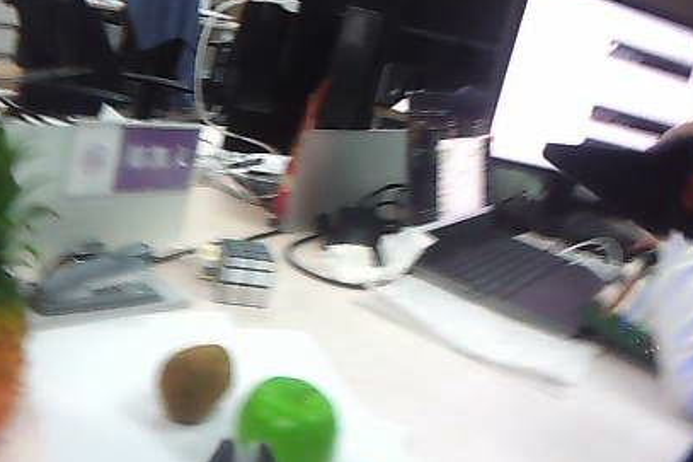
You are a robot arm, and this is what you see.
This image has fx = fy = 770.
Can I get the width of the kiwi?
A. 0.055 metres
B. 0.039 metres
Answer: A
What depth does the camera see the green apple at?
A. 3.622 metres
B. 1.032 metres
C. 0.551 metres
D. 1.933 metres
Answer: C
What distance separates the kiwi from the camera?
A. 0.619 metres
B. 0.299 metres
Answer: A
